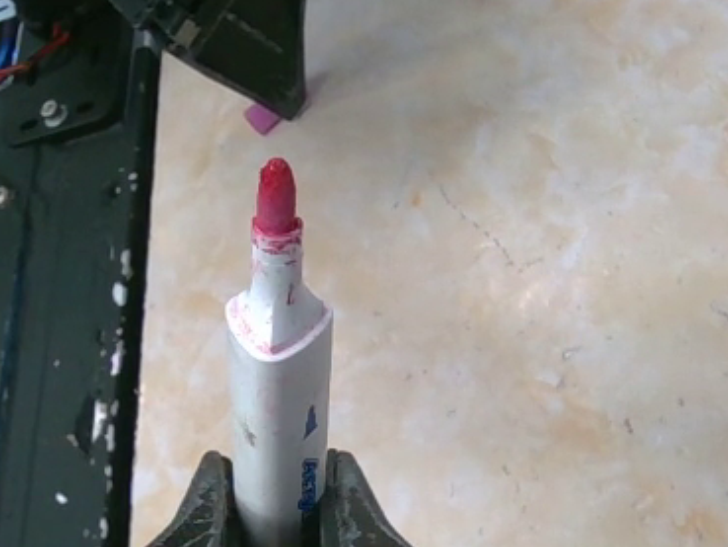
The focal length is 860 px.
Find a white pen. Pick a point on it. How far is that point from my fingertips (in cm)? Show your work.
Where the fingertips would meet: at (291, 477), depth ≈ 14.9 cm
White pen: at (277, 443), depth ≈ 10.4 cm
Ahead = object depth - fingertip depth = 10.4 - 14.9 = -4.5 cm
Right of the fingertips ≈ -0.1 cm
Down from the fingertips ≈ -1.0 cm
Distance = √(ahead² + right² + down²) = √((-4.5)² + (-0.1)² + (-1.0)²) = 4.6 cm
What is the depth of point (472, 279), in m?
0.323
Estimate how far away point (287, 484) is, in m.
0.110
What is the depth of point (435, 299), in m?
0.326
